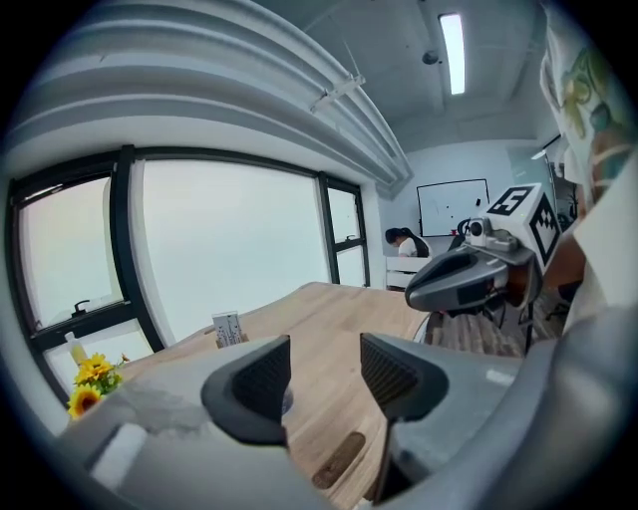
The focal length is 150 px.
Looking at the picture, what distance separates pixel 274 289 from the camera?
4.020 feet

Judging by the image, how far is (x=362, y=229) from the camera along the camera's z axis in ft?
7.176

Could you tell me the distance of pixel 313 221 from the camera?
1.553 meters

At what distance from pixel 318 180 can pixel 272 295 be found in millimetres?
1245

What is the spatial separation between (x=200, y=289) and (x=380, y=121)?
1.840m

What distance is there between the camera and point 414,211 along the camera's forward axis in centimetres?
229.1

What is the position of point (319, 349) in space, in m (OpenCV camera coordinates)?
(-0.004, 0.280, 0.410)

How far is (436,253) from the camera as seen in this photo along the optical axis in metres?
2.103

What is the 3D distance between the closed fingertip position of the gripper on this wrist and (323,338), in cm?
41.2

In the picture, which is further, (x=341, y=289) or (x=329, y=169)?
(x=329, y=169)

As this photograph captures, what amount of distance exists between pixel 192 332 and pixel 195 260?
1.544 feet

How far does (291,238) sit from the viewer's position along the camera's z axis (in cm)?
135.0

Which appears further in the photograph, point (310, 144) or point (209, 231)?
point (310, 144)

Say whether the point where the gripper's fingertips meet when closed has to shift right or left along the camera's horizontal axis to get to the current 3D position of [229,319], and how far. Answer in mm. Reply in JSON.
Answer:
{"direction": "left", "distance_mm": 300}

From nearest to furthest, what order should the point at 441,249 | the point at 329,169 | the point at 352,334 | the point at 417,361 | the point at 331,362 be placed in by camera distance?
the point at 417,361 → the point at 331,362 → the point at 352,334 → the point at 329,169 → the point at 441,249

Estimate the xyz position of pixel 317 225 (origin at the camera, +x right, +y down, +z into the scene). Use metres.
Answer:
(-0.036, -0.333, 1.595)

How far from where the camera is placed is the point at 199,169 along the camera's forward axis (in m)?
0.756

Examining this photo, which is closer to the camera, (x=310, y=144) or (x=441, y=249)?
(x=310, y=144)

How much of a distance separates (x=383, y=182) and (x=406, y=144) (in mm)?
889

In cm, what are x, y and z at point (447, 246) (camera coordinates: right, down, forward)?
(198.6, -15.7, 195.9)

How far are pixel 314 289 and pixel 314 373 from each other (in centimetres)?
61.9

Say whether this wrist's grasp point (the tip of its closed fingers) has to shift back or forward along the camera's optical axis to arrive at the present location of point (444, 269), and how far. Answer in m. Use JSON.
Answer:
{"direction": "forward", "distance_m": 0.028}

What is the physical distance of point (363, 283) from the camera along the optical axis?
2.347 metres

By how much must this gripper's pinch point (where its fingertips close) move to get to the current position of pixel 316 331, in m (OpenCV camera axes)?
(-0.024, 0.216, 0.396)

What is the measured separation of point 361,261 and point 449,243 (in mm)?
1448

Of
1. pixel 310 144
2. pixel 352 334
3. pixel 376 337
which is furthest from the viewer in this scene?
pixel 310 144

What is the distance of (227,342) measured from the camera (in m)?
0.405
